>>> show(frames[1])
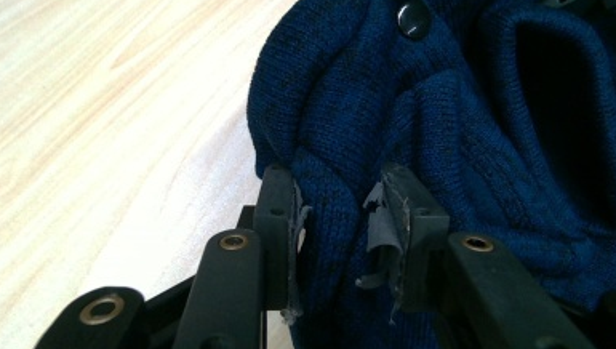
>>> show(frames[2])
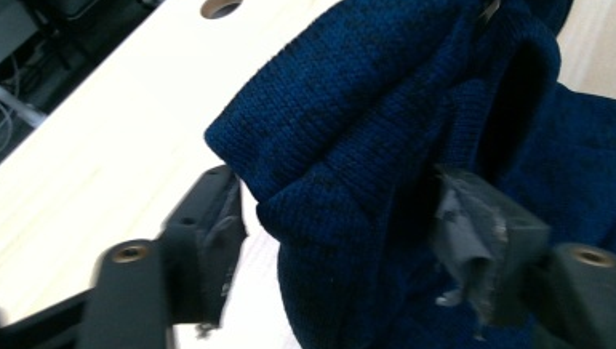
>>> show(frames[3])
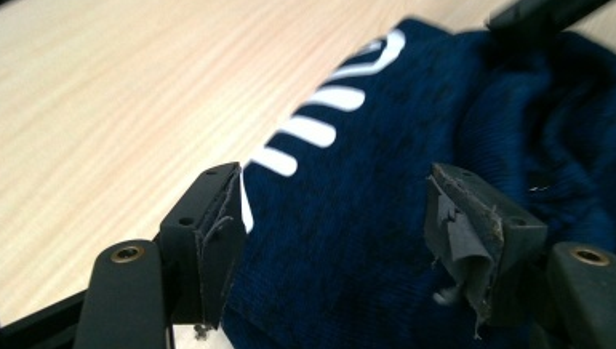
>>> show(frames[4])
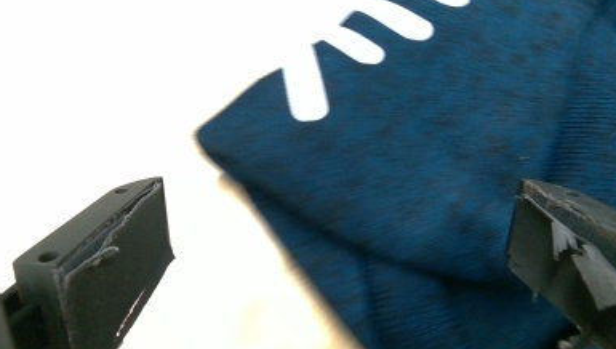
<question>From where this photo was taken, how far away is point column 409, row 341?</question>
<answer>10.1 cm</answer>
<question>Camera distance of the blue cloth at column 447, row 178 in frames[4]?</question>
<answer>13.9 cm</answer>
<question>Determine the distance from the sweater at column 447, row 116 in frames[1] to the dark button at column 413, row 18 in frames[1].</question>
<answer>3.0 cm</answer>
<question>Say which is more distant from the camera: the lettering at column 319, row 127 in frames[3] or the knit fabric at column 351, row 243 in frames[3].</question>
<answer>the lettering</answer>
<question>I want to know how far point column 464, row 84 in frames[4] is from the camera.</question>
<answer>16.8 cm</answer>
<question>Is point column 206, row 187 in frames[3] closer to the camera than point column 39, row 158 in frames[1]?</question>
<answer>yes</answer>
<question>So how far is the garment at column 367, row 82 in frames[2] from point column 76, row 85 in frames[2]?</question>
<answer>183.8 cm</answer>
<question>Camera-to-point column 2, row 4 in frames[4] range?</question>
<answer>21.6 cm</answer>
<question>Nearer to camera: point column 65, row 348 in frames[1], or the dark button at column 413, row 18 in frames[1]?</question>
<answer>point column 65, row 348 in frames[1]</answer>
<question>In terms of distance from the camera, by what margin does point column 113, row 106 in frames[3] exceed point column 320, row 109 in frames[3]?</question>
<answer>4.6 cm</answer>
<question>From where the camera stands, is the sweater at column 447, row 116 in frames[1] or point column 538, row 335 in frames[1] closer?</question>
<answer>point column 538, row 335 in frames[1]</answer>
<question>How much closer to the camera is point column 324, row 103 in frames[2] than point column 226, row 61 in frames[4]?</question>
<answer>11.1 cm</answer>
